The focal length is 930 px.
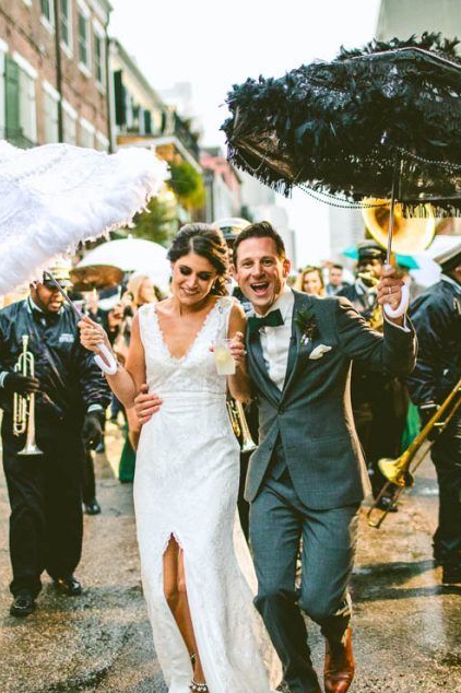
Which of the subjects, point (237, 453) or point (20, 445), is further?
point (20, 445)

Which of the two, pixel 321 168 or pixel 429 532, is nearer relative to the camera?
pixel 321 168

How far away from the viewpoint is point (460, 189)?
4.02 m

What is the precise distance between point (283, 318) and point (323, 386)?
343 mm

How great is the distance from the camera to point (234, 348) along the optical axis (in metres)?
3.98

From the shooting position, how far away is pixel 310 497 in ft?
12.7

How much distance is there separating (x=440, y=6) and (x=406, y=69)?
56500 mm

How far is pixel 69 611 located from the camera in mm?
5594

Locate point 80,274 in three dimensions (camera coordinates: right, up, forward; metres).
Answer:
(-1.95, 0.93, 12.05)

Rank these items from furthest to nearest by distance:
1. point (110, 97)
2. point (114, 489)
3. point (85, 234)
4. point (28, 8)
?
point (110, 97) > point (28, 8) > point (114, 489) > point (85, 234)

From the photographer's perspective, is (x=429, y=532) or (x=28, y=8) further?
(x=28, y=8)

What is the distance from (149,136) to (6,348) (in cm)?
3547

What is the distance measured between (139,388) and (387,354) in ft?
3.78

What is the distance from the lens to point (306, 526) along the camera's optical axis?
13.0 feet

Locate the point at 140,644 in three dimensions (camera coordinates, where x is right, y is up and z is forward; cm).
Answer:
(-48, -157, 499)

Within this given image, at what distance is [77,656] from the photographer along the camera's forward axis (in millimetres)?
4830

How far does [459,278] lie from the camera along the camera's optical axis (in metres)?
6.21

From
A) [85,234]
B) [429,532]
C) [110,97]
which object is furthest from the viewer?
[110,97]

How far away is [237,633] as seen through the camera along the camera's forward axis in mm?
3903

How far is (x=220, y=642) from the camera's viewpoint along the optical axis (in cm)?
378

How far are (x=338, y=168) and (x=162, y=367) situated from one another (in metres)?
1.16

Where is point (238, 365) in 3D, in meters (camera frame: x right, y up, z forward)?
(0.04, -0.08, 4.05)

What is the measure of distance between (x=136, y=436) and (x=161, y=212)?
24.6 meters
